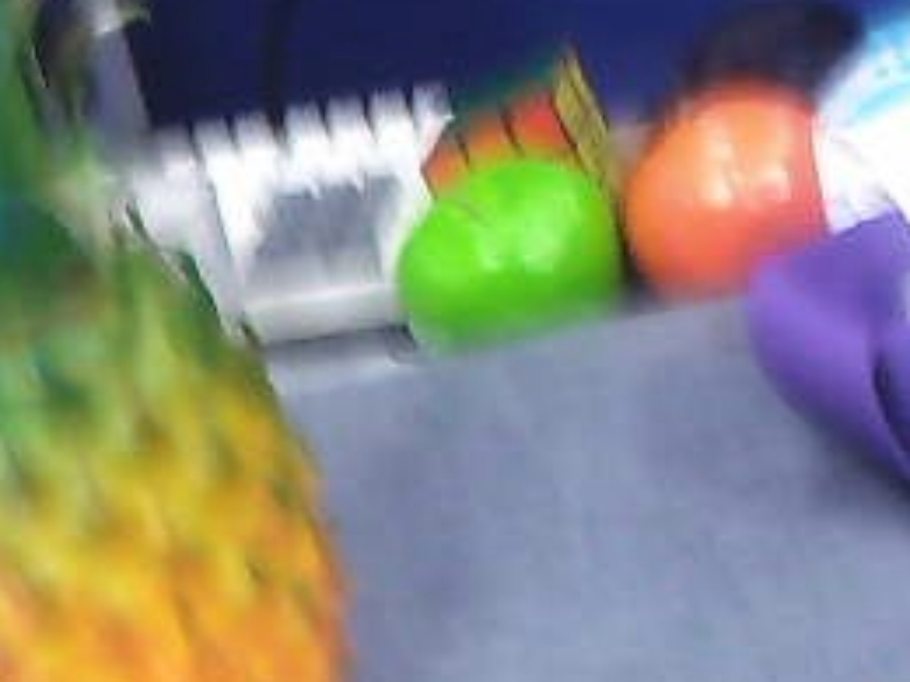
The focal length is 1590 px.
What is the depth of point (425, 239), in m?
0.550
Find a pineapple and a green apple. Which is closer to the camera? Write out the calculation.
Pineapple: pixel (78, 519), depth ~ 30.0 cm
Green apple: pixel (516, 253), depth ~ 52.8 cm
Depths: 30.0 < 52.8
Closer to the camera: pineapple
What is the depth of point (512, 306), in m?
0.530
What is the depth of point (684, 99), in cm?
60.2
